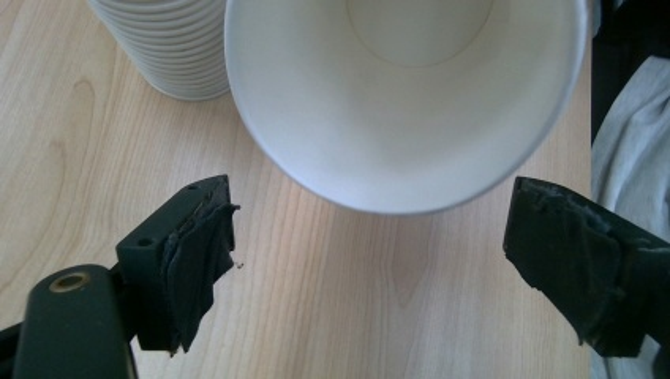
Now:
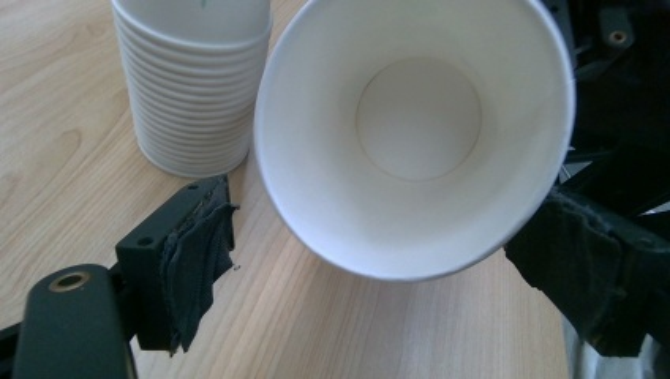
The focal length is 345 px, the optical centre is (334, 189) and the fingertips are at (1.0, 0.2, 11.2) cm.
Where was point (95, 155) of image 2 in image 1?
[112, 101]
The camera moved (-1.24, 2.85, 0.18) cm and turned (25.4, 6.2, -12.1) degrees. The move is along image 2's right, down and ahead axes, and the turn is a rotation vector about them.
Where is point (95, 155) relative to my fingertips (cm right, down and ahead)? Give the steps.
Same point in image 1: (112, 101)
Lens distortion: small
Without the rotation = (112, 101) rotated by (-25.4, -6.2, 12.1) degrees = (75, 204)
Shift in y = 204 - 155 = 49 px
Pixels from centre = 204 - 189 = 15 px
Depth = (focal length · move down - pixels from centre · move ahead) / shift = (345 · 2.85 - 15 · 0.18) / 49 = (983.25 - 2.7) / 49 = 980.55 / 49 = 20.0 cm
Right of the camera = (x - centre x) · depth / focal length = (95 - 334) · 20.0 / 345 = -13.9 cm
Down from the camera = (y - centre y) · depth / focal length = (155 - 189) · 20.0 / 345 = -2.0 cm
From the fingertips = (right, down, depth) - fingertips = (-13.9, -2.0, 20.0) - (1.0, 0.2, 11.2) = (-14.9, -2.2, 8.8) cm
Would the fingertips close on that exact spot? no
